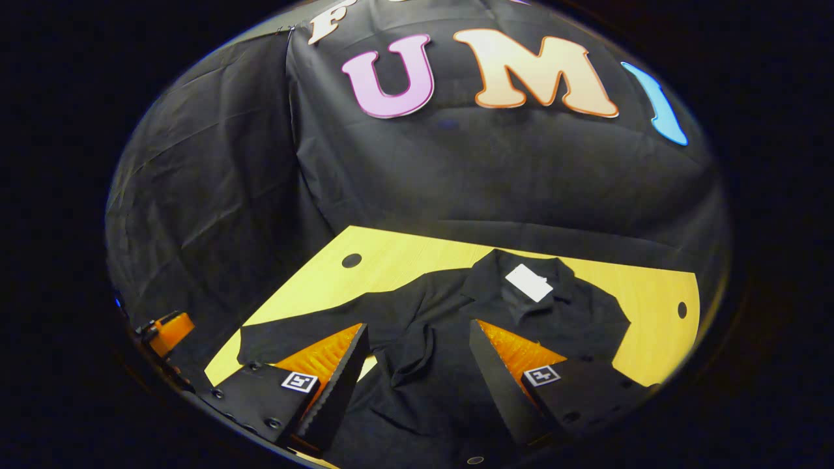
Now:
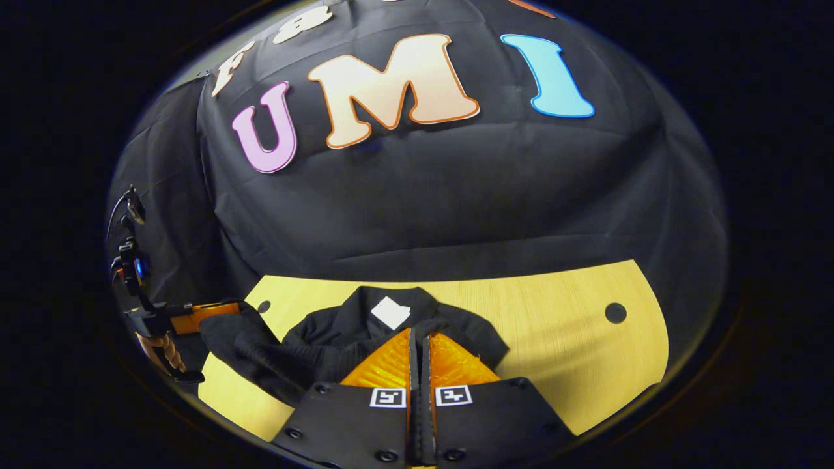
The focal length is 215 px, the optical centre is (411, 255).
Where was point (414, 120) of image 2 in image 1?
[566, 104]
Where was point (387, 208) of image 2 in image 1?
[519, 177]
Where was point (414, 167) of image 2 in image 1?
[556, 144]
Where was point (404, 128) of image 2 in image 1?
[554, 108]
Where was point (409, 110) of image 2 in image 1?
[562, 94]
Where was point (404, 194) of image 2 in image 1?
[540, 167]
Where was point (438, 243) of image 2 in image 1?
[554, 222]
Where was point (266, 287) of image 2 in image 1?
[353, 238]
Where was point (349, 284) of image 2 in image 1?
[470, 246]
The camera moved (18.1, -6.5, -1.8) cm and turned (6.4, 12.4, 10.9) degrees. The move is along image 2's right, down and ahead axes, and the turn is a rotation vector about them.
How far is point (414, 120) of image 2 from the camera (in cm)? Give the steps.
Match in image 1: (566, 104)
Lens distortion: too large to triangulate
Depth by eye ≈ 37.5 cm
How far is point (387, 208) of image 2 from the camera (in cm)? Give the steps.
Match in image 1: (519, 177)
Lens distortion: too large to triangulate
Depth by eye ≈ 53.6 cm
